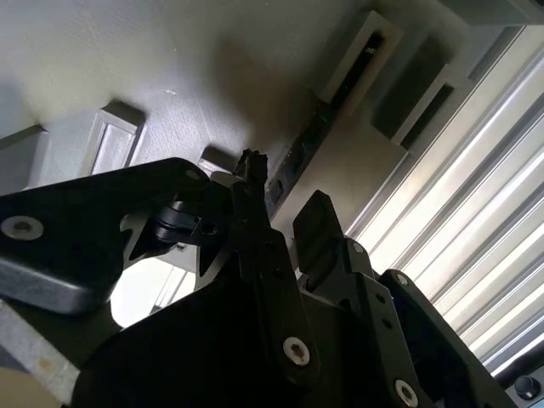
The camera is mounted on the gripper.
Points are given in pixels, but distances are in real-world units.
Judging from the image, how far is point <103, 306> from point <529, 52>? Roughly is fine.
20 centimeters.
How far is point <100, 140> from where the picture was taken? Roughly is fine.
15 centimeters.
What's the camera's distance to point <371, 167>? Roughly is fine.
17 centimeters.
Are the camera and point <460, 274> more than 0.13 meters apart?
Yes.
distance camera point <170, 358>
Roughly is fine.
6 centimeters.
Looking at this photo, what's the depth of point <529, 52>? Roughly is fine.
15 centimeters.
